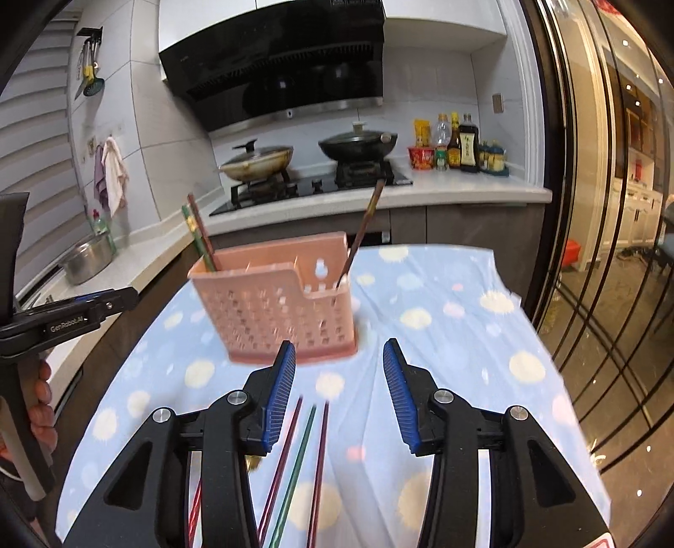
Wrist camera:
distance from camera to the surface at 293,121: 111.7 centimeters
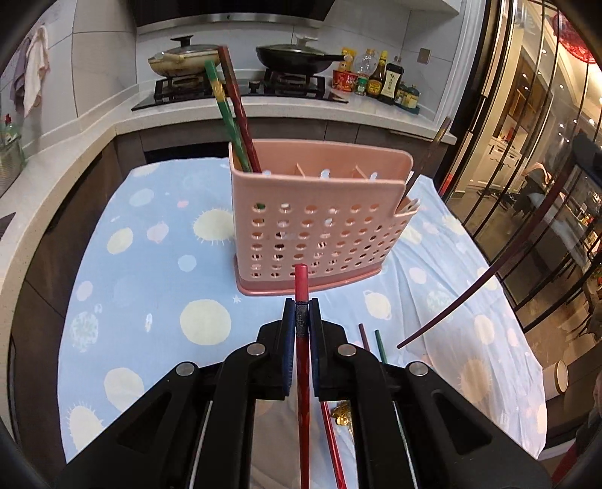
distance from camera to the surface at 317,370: 7.1 centimeters
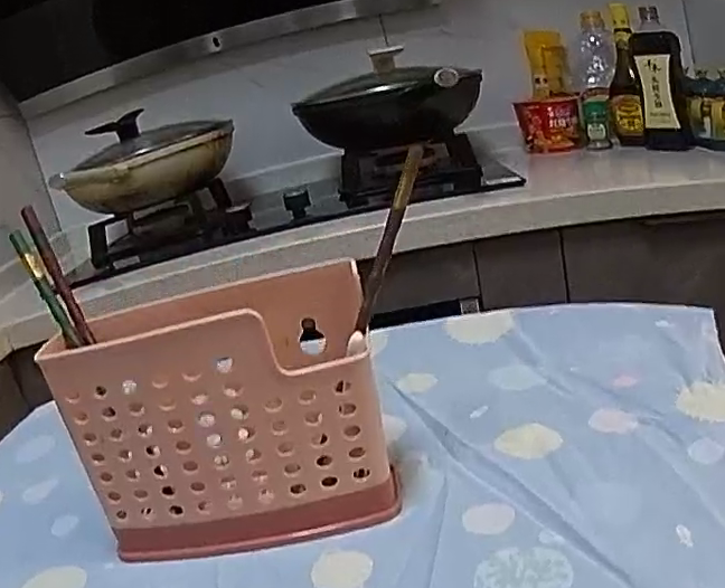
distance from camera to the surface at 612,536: 34.2 centimeters
